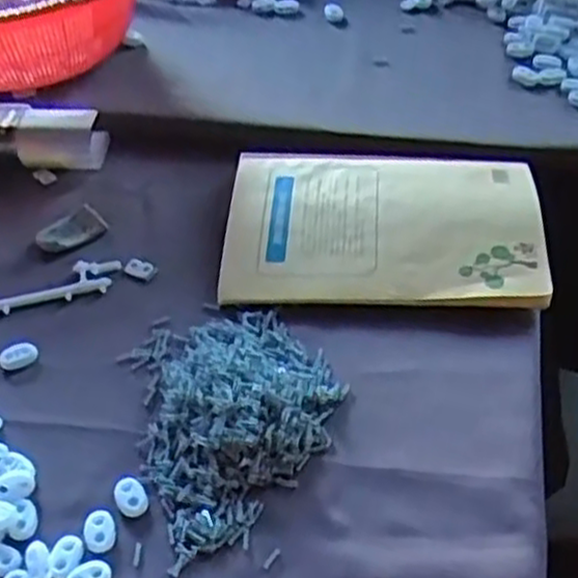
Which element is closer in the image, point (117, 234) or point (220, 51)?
point (117, 234)

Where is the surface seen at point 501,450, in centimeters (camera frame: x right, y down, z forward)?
(11.7, 8.9, 42.7)

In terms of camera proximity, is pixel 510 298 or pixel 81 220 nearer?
pixel 510 298

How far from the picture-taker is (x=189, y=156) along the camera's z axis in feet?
2.095

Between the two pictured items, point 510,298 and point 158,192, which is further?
point 158,192

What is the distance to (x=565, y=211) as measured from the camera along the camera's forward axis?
1.974 feet

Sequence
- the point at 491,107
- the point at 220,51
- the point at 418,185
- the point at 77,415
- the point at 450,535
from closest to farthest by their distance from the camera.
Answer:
the point at 450,535, the point at 77,415, the point at 418,185, the point at 491,107, the point at 220,51

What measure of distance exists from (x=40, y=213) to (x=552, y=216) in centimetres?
38.3

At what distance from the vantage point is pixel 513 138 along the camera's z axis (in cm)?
59.6

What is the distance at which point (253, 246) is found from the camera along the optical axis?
0.539m

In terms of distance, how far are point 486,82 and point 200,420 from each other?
1.266 ft

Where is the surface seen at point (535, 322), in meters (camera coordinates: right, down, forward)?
(0.155, 0.021, 0.494)

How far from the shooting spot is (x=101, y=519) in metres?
0.407

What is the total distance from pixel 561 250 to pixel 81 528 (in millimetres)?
422

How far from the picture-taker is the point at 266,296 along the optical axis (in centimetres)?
51.3

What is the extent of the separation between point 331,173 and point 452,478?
25.4 centimetres

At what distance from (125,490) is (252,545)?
0.250ft

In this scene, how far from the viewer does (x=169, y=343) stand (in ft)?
1.625

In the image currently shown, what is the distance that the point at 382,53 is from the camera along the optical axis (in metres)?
0.693

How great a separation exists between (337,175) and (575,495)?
62.0cm

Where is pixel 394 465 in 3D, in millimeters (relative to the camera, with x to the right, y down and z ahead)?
(57, 96, 423)

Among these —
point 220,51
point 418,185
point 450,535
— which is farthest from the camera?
point 220,51

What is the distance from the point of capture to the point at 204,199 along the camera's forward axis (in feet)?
1.938
